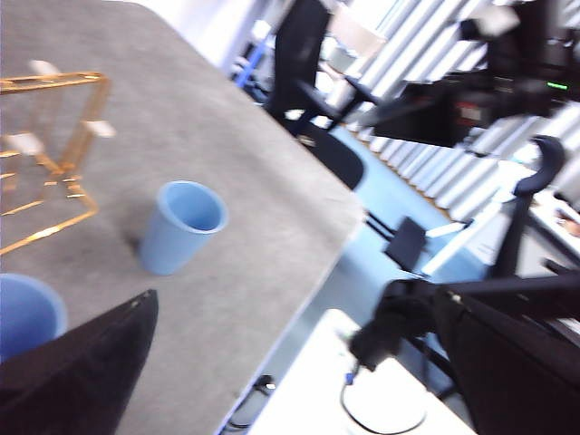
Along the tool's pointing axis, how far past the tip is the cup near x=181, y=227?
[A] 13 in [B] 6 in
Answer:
A
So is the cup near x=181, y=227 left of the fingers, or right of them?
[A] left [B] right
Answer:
A
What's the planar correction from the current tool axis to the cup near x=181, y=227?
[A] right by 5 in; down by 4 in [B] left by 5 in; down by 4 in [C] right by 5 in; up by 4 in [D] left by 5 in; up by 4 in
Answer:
B
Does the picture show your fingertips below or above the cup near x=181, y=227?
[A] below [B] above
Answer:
A
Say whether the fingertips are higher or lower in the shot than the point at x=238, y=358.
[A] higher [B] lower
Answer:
A
